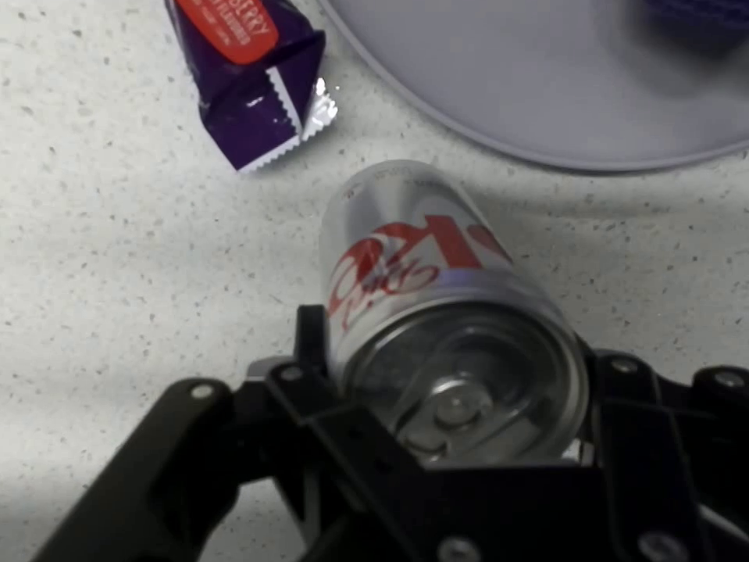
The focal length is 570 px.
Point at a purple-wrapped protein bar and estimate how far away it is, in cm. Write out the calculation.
Position in the image: (249, 100)
Opposite edges: (197, 89), (324, 49)
Size in the image = √((324 - 197)² + (89 - 49)²) = 133 px
Actual size ≈ 4.1 cm
Distance from the camera = focal length × actual size / size in the image = 570 × 4.1 / 133 = 17.6 cm
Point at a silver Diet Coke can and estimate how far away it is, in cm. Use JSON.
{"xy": [407, 250], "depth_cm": 14.4}
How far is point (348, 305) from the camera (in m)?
0.140
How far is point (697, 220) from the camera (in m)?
0.232
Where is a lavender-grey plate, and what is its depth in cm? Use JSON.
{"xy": [515, 94], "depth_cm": 19.7}
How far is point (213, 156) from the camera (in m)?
0.210
